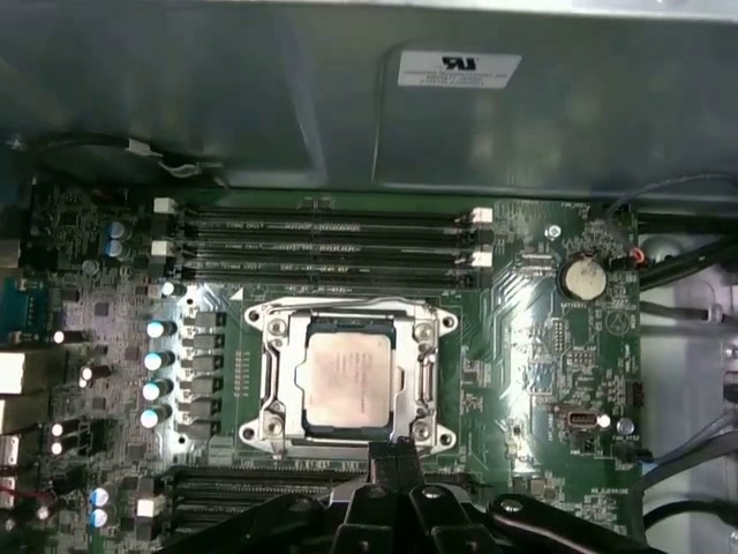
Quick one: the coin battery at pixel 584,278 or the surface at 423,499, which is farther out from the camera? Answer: the coin battery at pixel 584,278
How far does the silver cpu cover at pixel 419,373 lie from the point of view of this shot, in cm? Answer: 21.5 cm
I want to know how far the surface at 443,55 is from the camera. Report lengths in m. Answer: 0.113 m
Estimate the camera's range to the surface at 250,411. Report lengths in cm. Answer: 21.7 cm
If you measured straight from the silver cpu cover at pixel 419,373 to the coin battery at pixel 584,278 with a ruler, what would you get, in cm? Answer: 9.2 cm
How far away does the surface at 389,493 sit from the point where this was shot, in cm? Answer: 10.9 cm
